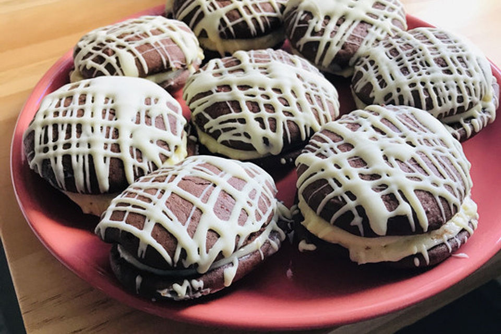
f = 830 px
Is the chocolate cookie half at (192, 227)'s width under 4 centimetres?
no
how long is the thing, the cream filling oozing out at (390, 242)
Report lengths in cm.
6.6 centimetres
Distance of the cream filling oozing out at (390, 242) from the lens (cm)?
33.3 centimetres
